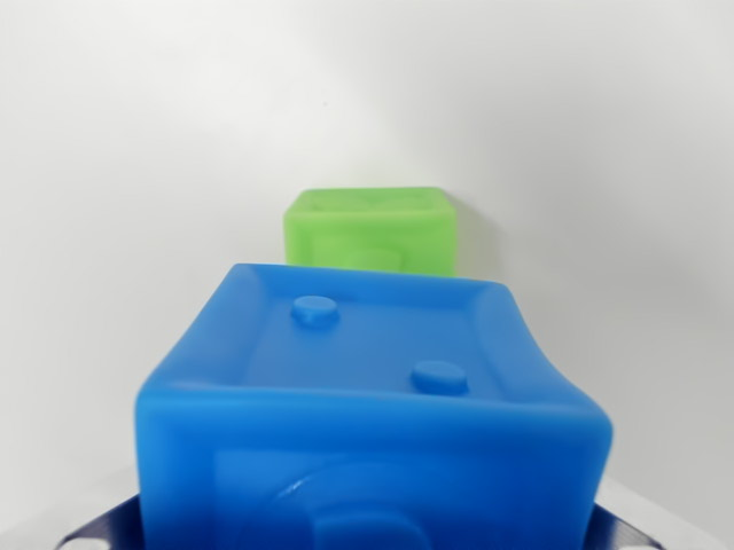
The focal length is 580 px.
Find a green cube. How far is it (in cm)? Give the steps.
Location: (381, 228)
Endpoints: (286, 232), (455, 232)
Apparent size = 455 - 286 = 169 px
Physical size ≈ 5.4 cm
Distance from the camera = focal length · physical size / apparent size = 580 · 5.4 / 169 = 18.5 cm
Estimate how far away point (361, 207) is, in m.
0.193
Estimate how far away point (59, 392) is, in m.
0.255
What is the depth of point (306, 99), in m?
0.219
